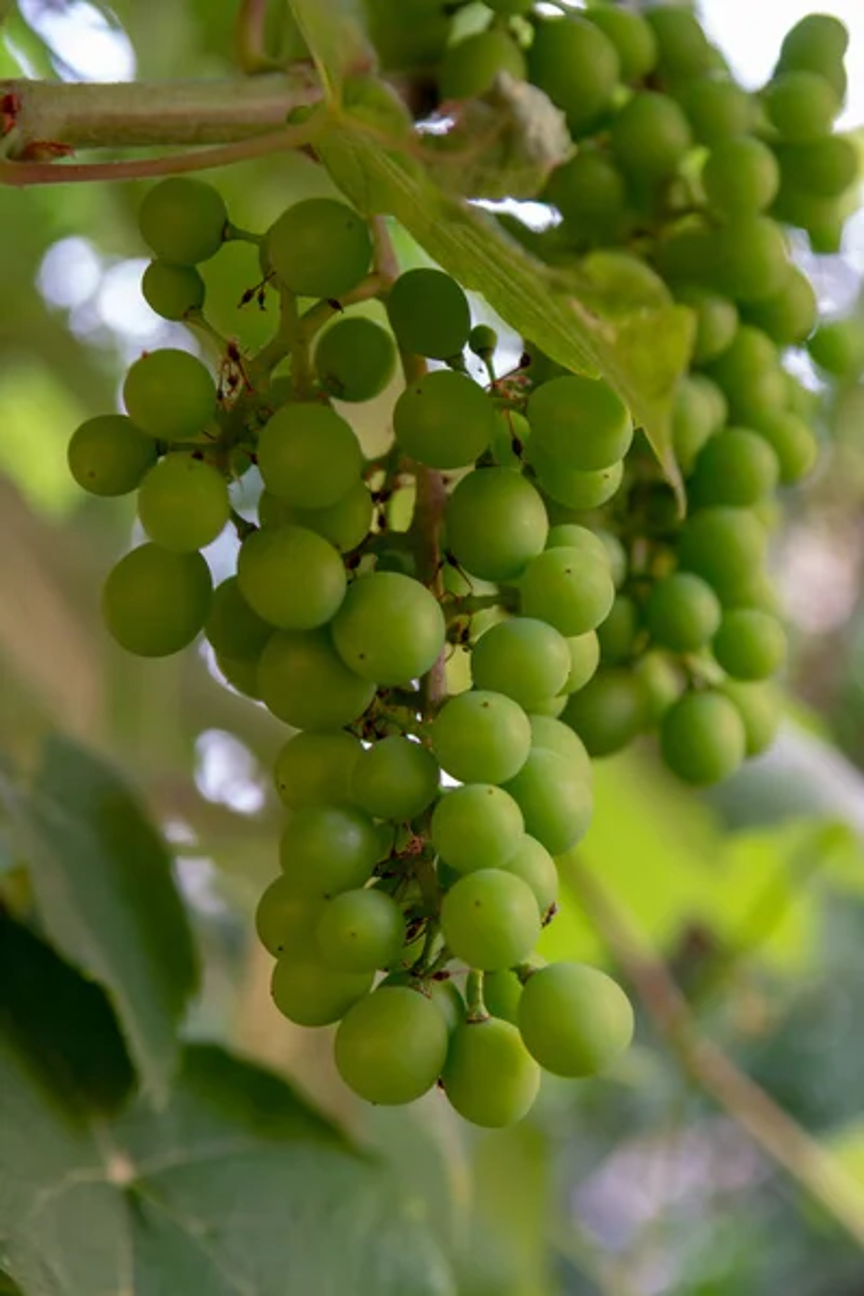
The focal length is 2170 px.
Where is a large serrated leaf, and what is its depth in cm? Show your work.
Pixel: (523, 284)
Edge pixels: (325, 137), (670, 396)
Size in pixels = sqrt((670 - 325)**2 + (396 - 137)**2) = 431 px
Physical size ~ 5.0 cm
Distance from the camera = focal length * physical size / size in pixels = 2170 * 5.0 / 431 = 25.2 cm
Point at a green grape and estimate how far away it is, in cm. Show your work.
Pixel: (309, 681)
Edge pixels: (264, 651), (359, 716)
Size in pixels = sqrt((359 - 264)**2 + (716 - 651)**2) = 115 px
Physical size ~ 1.4 cm
Distance from the camera = focal length * physical size / size in pixels = 2170 * 1.4 / 115 = 26.4 cm
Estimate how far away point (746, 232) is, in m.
0.318
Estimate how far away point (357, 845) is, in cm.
26.2
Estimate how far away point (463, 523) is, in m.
0.269
